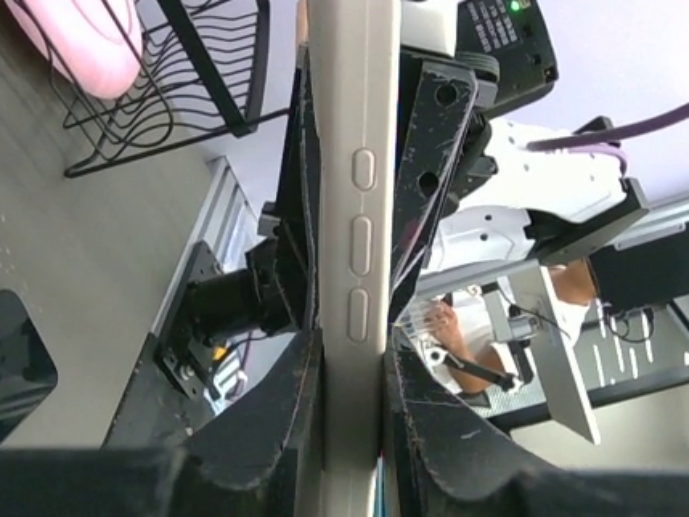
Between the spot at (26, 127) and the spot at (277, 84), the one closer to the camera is the spot at (26, 127).
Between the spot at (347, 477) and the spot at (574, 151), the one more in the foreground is the spot at (347, 477).
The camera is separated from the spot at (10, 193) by 42.6 cm.
